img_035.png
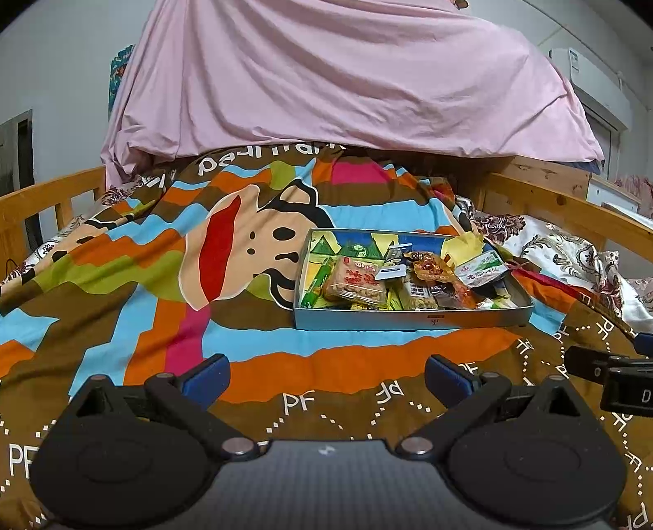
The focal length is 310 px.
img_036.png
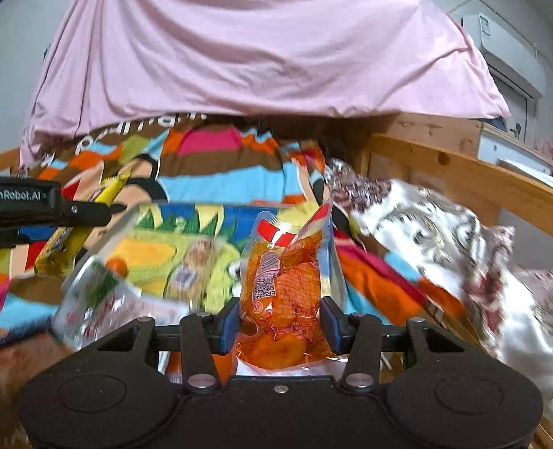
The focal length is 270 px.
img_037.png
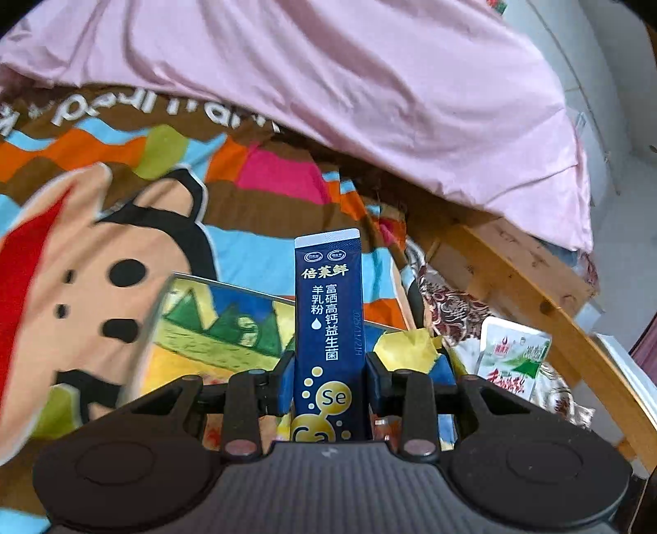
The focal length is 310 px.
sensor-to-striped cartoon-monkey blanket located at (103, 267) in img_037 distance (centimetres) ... 24.1
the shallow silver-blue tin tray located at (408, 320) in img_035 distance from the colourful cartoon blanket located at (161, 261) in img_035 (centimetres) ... 33.9
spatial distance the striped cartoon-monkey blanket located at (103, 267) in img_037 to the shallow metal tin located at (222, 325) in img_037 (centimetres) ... 14.4
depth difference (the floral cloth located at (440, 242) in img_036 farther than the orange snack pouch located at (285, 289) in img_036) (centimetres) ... 18.3
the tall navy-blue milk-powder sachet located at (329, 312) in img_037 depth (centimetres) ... 14.1
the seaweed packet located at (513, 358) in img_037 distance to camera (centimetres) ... 21.3
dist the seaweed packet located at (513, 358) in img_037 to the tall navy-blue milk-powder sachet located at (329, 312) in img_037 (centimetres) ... 17.5
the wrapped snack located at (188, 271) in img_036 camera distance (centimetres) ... 30.3
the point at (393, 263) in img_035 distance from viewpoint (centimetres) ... 45.5
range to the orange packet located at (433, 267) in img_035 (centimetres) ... 44.2
